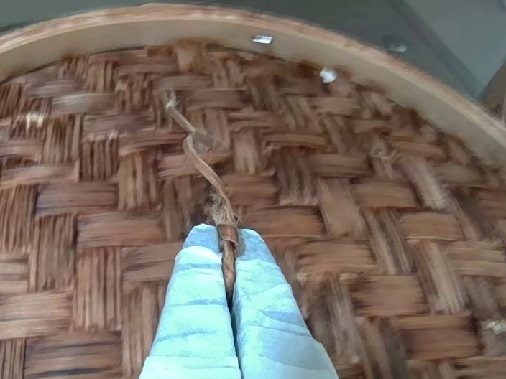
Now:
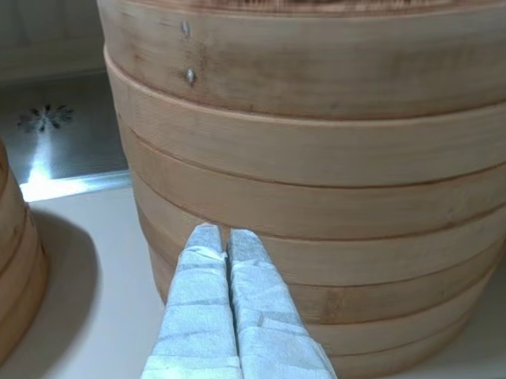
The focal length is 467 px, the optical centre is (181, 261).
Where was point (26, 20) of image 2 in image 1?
out of view
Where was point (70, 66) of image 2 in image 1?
out of view
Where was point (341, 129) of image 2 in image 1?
out of view
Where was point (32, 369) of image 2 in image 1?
out of view
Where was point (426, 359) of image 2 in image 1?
out of view
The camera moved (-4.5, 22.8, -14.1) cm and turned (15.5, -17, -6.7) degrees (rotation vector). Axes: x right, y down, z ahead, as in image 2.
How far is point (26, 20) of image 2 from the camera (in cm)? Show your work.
Match in image 1: out of view, so can't triangulate
Depth by eye ~ 72.2 cm
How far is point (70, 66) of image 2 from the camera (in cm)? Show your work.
Match in image 1: out of view, so can't triangulate
Depth by eye ~ 75.7 cm
